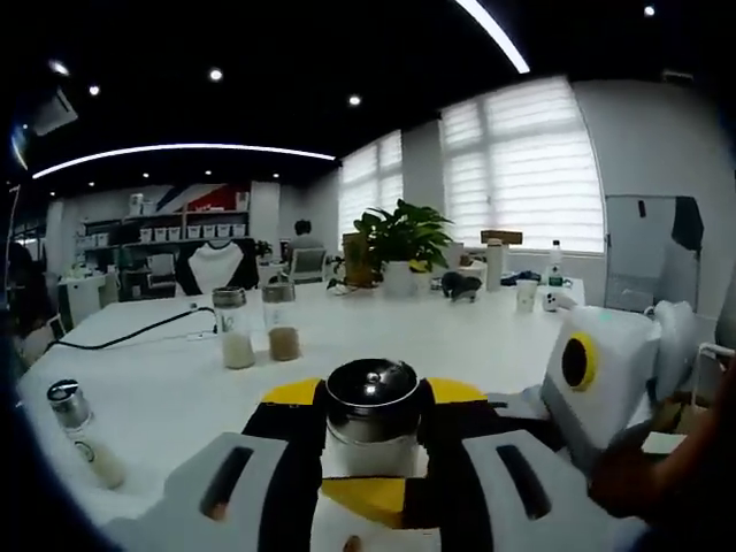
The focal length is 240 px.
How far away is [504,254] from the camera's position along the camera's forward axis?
1.506 m

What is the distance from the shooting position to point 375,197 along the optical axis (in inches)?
139.51

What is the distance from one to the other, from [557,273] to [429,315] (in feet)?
1.978

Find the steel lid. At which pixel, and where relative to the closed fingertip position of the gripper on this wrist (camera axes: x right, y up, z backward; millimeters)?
(369, 388), offset (0, -1, 24)

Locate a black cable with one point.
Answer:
(135,334)

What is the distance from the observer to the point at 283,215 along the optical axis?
16.623 feet

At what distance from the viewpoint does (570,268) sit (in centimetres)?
152.4

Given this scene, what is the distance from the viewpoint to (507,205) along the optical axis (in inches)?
79.14

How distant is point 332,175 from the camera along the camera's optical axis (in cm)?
447.3

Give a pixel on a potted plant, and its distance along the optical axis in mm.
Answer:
[397, 244], 873 mm

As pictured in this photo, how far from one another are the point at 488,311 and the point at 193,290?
1249mm

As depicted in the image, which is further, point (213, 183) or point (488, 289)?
point (213, 183)

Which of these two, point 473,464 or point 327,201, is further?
point 327,201

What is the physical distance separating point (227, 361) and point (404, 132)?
337.6 cm

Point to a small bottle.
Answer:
[83, 428]

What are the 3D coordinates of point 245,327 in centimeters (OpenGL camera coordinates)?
(-19.7, -8.0, -32.2)

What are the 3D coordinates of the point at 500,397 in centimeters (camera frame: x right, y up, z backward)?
(8.2, -8.1, -12.9)

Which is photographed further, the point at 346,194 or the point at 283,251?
the point at 346,194

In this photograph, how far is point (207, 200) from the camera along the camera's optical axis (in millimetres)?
4037

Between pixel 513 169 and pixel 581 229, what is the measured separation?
0.868 meters

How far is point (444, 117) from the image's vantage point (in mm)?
2399
